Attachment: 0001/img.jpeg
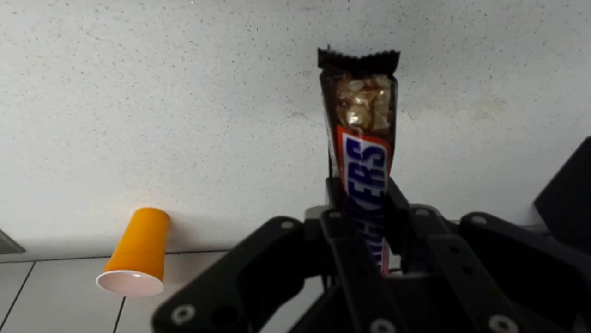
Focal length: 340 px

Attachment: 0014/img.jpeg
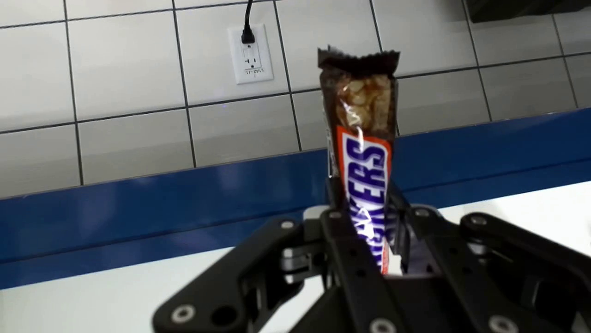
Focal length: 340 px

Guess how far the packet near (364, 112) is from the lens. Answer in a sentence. It's about 138 mm away.
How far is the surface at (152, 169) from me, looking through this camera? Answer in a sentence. It's 625 mm away.
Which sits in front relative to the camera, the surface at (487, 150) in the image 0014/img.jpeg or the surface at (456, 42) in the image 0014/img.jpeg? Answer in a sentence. The closer one is the surface at (487, 150) in the image 0014/img.jpeg.
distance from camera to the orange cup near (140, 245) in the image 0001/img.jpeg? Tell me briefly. Estimated at 498 mm.
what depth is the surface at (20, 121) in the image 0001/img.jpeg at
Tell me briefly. 414 mm, roughly.
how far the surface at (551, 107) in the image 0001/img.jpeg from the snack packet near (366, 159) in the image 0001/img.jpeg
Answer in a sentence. The distance is about 415 mm.
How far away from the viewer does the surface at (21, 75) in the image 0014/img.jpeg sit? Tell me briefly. 626 mm from the camera.
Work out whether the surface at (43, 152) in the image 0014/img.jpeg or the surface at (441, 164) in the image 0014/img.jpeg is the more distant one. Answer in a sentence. The surface at (43, 152) in the image 0014/img.jpeg, it's more distant.
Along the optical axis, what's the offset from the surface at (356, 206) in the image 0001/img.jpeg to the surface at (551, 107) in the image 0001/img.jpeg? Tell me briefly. By about 279 mm.
